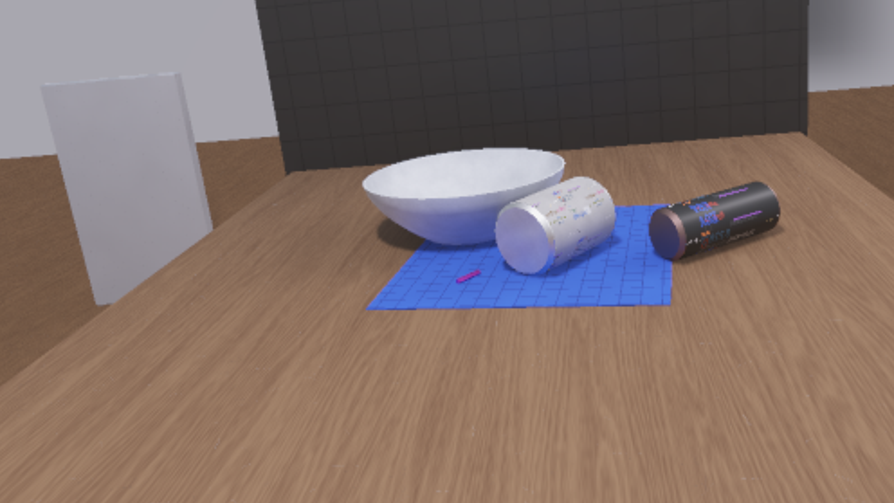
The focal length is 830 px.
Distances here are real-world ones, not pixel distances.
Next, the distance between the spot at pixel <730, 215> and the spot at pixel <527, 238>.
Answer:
7.9 in.
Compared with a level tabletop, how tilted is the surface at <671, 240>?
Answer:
90°.
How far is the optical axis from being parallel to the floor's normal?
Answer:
72°.
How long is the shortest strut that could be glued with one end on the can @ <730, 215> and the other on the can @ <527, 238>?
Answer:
1.5 in.
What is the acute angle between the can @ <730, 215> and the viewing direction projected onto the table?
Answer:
66°.
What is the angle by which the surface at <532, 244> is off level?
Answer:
90°.
